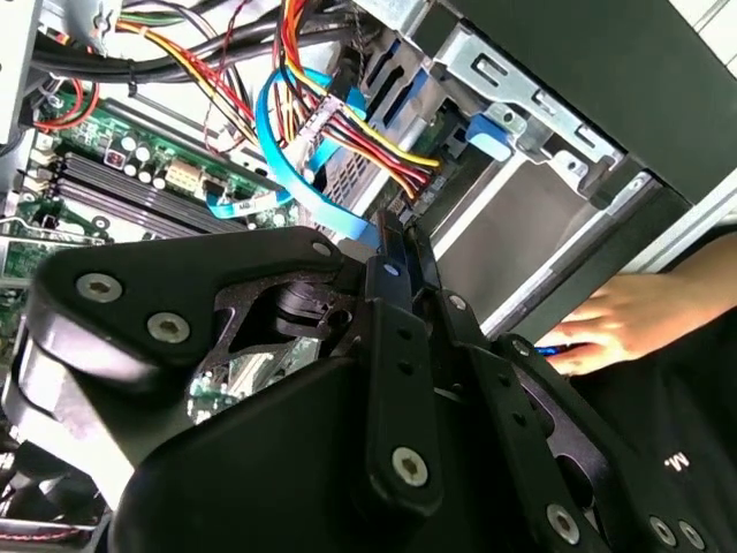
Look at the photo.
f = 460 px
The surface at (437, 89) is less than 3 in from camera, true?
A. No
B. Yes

A

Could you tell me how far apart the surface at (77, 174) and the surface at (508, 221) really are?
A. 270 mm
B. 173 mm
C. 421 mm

A

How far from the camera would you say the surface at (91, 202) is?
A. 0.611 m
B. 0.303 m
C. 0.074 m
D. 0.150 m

B

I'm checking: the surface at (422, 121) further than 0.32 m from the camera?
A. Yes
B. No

B

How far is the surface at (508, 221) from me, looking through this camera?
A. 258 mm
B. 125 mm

A

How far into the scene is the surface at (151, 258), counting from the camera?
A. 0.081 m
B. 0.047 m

A

